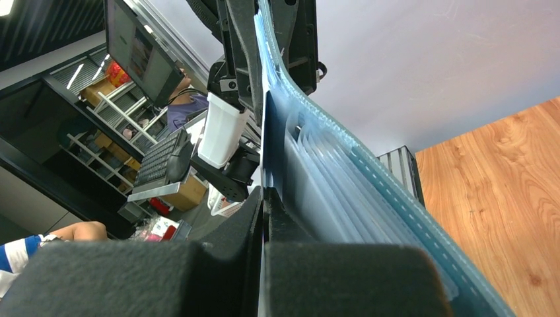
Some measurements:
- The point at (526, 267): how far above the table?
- 0.0 centimeters
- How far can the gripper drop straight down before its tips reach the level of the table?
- 39.2 centimeters
